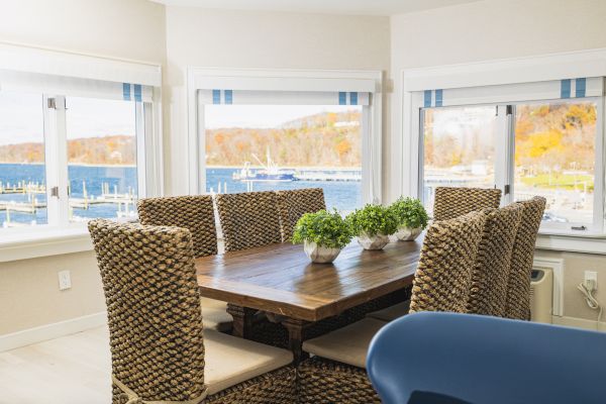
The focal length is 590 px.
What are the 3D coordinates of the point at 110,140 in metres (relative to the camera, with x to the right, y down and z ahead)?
(-1.42, -0.45, 4.36)

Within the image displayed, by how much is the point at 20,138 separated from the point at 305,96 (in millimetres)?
2117

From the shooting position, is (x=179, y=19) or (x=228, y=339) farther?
(x=179, y=19)

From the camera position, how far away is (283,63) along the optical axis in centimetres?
465

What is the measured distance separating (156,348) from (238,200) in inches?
60.0

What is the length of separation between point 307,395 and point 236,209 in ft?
4.32

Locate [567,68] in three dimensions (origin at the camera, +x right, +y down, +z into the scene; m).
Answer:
(1.80, -0.91, 4.03)

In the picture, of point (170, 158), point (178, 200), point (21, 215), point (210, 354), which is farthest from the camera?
point (170, 158)

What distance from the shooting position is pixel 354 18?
475 cm

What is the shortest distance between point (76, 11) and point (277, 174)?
77.0 inches

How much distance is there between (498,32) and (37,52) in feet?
10.4

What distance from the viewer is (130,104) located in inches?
175

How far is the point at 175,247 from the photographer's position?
1813 mm

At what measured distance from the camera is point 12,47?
362 cm

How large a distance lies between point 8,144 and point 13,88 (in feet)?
1.20

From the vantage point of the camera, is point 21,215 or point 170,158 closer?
point 21,215

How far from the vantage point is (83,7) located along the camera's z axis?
3.98 metres

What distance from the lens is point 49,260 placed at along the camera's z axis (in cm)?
385

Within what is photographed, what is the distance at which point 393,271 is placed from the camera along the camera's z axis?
258 centimetres

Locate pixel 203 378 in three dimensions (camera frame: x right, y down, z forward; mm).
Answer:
(-330, 584, 1964)

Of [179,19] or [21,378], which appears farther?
[179,19]

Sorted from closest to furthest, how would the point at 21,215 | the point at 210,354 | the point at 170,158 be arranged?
the point at 210,354 → the point at 21,215 → the point at 170,158

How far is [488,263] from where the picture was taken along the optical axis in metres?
2.41
